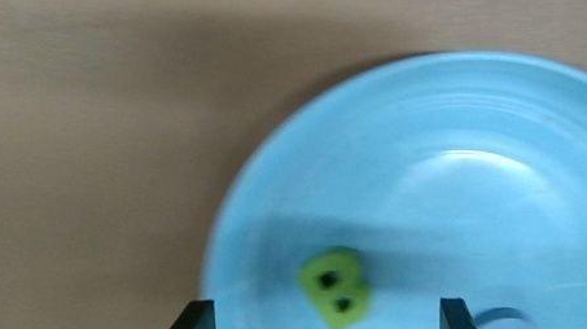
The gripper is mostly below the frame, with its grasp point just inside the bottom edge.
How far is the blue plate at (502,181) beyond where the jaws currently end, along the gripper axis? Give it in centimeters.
3.8
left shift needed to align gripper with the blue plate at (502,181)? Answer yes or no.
No
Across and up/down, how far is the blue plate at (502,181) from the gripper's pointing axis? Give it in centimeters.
right: 6.8 and up: 3.7
